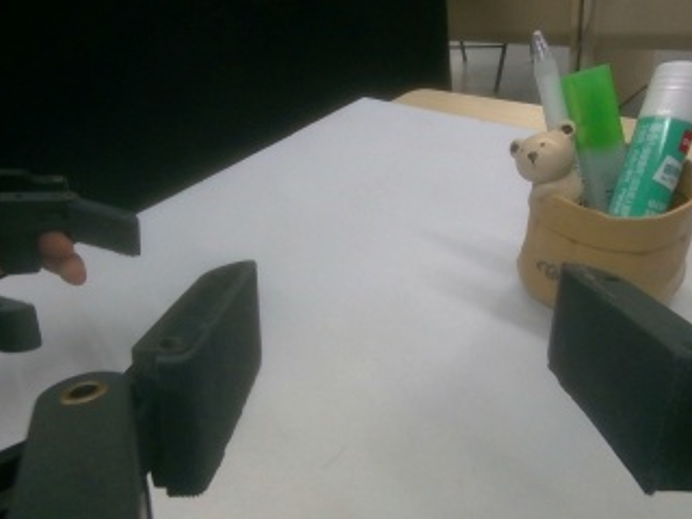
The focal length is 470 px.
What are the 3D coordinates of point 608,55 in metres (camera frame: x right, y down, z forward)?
(0.904, -0.703, 1.575)

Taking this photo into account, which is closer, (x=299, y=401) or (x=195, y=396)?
(x=195, y=396)

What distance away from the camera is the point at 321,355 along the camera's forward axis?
28.3cm

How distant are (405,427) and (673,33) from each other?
5.291ft

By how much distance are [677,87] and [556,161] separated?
6.2 centimetres

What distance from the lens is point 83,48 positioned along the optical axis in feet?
2.596

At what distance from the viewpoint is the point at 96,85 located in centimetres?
81.9

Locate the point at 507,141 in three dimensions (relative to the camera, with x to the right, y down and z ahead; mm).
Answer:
(153, -112, 441)

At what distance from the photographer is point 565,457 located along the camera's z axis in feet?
0.663

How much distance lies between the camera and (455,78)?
2.408 m

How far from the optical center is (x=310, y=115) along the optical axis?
1128mm

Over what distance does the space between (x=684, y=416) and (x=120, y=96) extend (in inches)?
37.60

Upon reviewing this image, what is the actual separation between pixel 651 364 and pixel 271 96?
106.2 cm

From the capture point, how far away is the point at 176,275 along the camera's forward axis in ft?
1.271

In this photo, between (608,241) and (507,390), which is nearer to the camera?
(608,241)

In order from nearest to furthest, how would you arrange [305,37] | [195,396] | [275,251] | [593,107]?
[195,396]
[593,107]
[275,251]
[305,37]

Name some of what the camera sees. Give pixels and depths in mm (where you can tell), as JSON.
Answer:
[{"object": "clear pen", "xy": [552, 74]}, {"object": "white-and-green glue stick", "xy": [658, 135], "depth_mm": 211}, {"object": "green-capped marker", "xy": [595, 124], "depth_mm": 234}]

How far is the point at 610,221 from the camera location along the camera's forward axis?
0.670ft
